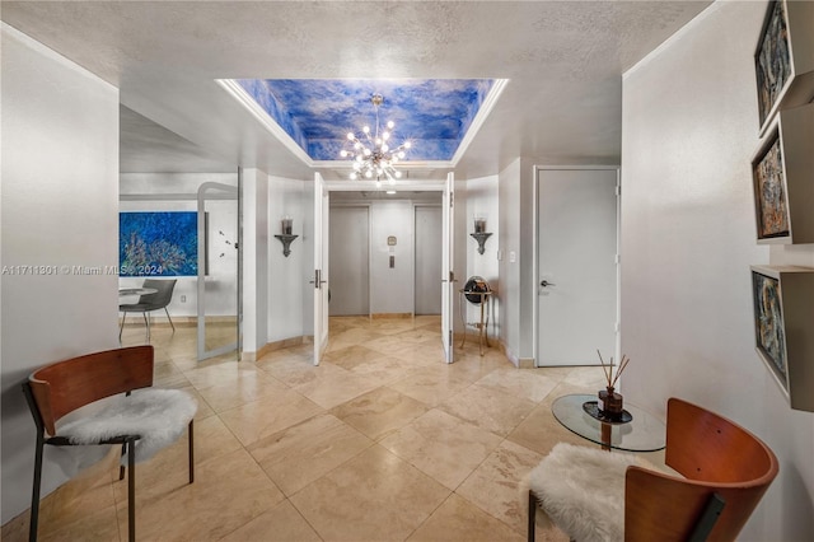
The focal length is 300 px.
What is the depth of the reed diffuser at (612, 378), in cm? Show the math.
Opposite edges: (623, 355), (616, 421)
Actual size ≈ 30.8 cm
Size in pixels = √((623 - 616)² + (421 - 355)²) = 66 px
Depth = focal length · actual size / size in pixels = 300 · 30.8 / 66 = 140.0 cm
